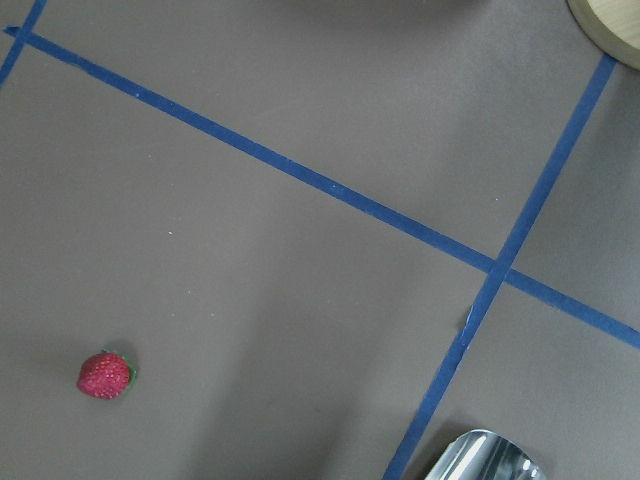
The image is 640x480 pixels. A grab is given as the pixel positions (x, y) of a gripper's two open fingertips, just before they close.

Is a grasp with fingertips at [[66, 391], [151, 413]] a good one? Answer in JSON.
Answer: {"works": false, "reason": "slips"}

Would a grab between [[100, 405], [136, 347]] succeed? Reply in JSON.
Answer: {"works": true}

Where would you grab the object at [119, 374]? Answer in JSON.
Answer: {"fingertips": [[101, 337], [123, 410]]}

